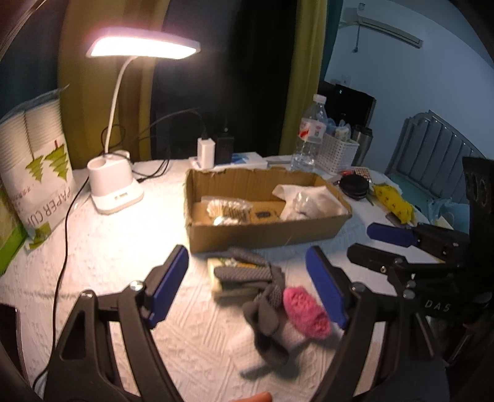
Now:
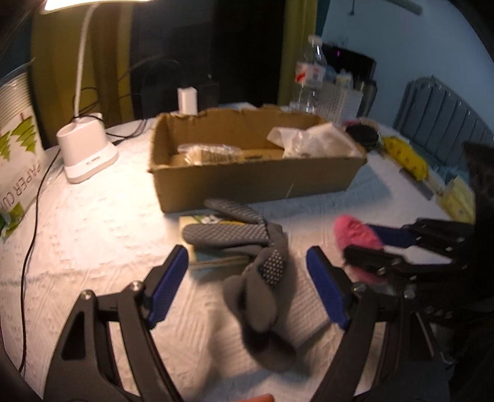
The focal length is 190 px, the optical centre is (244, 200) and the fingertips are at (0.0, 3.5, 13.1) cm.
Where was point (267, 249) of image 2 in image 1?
[271, 285]
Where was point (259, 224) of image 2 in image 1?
[266, 267]
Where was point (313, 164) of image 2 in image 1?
[307, 222]
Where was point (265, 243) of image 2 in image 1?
[270, 281]
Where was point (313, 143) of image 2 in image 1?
[309, 204]
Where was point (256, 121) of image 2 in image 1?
[264, 178]
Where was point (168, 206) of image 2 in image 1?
[197, 248]
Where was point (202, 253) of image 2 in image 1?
[226, 286]
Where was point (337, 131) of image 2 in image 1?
[330, 192]
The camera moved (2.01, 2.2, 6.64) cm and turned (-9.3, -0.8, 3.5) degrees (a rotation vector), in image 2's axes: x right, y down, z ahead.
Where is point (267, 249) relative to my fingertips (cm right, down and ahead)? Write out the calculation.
Same point in image 1: (271, 285)
Lens distortion: too large to triangulate
Depth by eye ~ 13.6 cm
Right of the camera = (x - centre x) * depth / focal length = (267 - 244) * 13.6 / 190 = 1.6 cm
Down from the camera = (y - centre y) * depth / focal length = (249 - 200) * 13.6 / 190 = 3.5 cm
Offset = (right, down, depth) - fingertips = (1.6, 3.5, 13.6) - (0.0, 3.5, 13.1) = (1.6, 0.0, 0.5) cm
Between the fingers? yes
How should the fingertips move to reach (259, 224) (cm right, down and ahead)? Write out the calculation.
Same point in image 1: (266, 267)
Lens distortion: too large to triangulate
Depth by eye ~ 16.2 cm
Right of the camera = (x - centre x) * depth / focal length = (259 - 244) * 16.2 / 190 = 1.3 cm
Down from the camera = (y - centre y) * depth / focal length = (224 - 200) * 16.2 / 190 = 2.0 cm
Offset = (right, down, depth) - fingertips = (1.3, 2.0, 16.2) - (0.0, 3.5, 13.1) = (1.3, -1.5, 3.1) cm
Between the fingers? no
